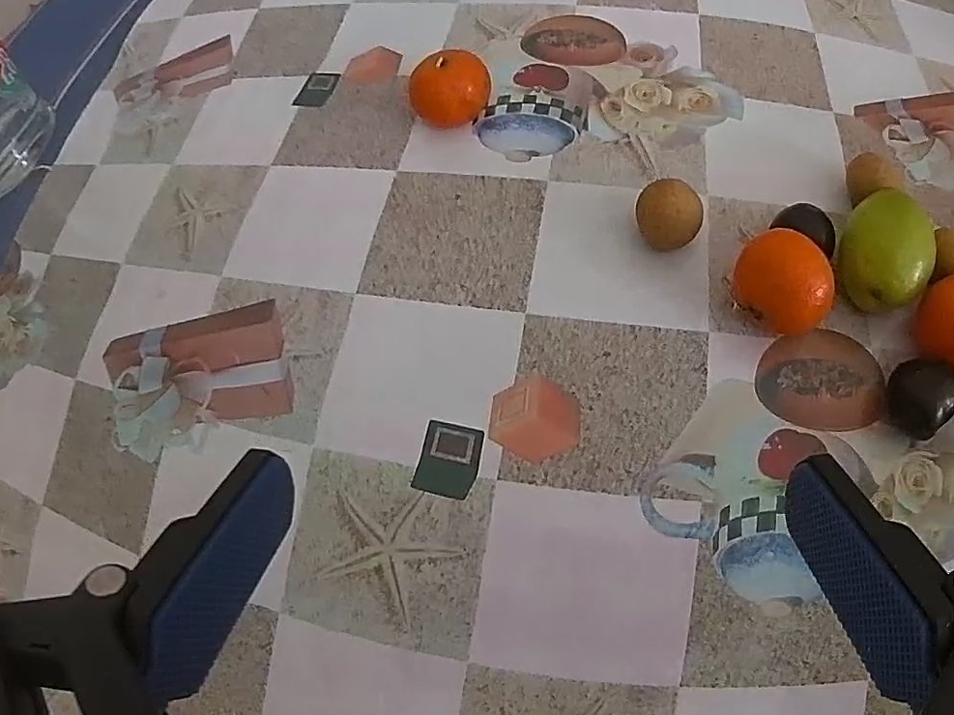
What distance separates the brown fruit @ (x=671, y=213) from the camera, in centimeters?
21.0 cm
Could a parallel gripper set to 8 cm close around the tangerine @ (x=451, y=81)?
yes
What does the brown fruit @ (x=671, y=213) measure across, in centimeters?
2.5 cm
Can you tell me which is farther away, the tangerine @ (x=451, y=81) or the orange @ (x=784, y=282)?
the tangerine
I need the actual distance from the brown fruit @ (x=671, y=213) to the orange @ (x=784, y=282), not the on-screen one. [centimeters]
4.9 cm
